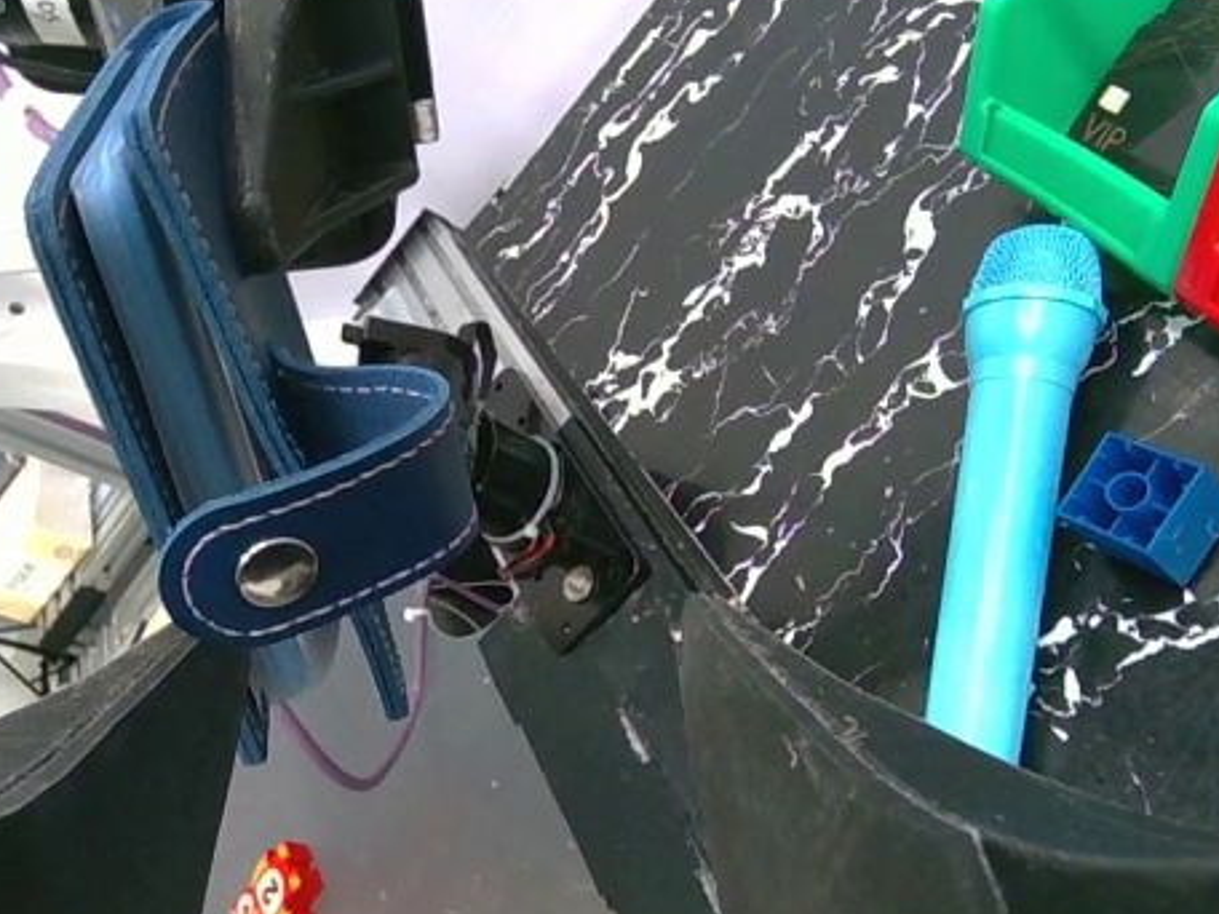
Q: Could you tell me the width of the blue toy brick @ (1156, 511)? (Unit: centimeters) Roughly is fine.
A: 5 centimeters or so.
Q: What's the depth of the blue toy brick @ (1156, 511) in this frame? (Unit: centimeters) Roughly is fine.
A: 33 centimeters or so.
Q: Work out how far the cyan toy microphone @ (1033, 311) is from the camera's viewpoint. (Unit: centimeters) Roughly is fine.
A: I'd say 38 centimeters.
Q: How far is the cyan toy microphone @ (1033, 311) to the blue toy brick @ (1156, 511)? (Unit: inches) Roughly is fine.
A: approx 3 inches
